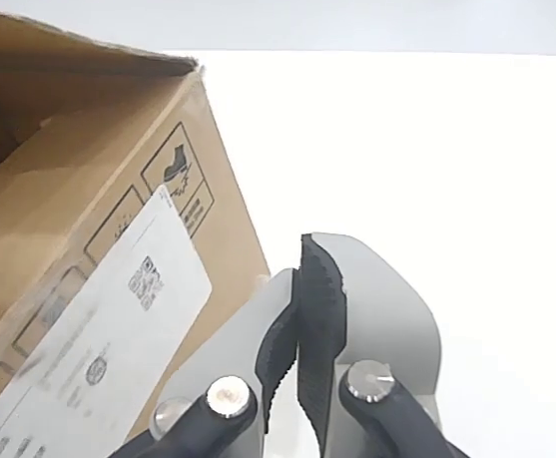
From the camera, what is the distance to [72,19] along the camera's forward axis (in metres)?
2.220

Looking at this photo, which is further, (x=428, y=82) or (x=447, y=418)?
(x=428, y=82)

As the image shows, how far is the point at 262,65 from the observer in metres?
0.521

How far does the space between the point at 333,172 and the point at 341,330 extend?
0.999 ft

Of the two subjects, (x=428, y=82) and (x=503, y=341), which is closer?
(x=503, y=341)

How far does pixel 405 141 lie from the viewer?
0.401m

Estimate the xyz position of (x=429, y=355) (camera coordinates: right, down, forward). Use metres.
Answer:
(0.030, 0.026, 0.093)

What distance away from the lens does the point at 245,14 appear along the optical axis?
6.455 ft

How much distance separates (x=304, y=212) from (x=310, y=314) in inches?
10.25

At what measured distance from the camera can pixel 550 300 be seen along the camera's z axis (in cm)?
28.2

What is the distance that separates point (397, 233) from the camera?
339 mm

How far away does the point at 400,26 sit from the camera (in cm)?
171.4

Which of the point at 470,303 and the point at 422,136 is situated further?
the point at 422,136

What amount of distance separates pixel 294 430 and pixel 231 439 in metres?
0.199

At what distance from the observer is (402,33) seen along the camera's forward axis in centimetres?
168.7

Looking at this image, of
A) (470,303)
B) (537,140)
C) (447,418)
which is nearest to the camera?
(447,418)

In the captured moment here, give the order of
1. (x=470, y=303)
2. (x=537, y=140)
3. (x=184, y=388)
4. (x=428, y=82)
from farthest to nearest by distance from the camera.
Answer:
(x=428, y=82)
(x=537, y=140)
(x=470, y=303)
(x=184, y=388)

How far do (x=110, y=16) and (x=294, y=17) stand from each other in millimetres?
844

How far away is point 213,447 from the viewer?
0.075 m

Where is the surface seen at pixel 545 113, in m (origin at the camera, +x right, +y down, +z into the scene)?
(0.221, -0.097, 0.394)

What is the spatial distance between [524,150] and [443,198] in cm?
8.3

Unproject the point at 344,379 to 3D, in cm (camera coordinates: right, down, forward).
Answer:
(1.1, 2.7, 8.4)
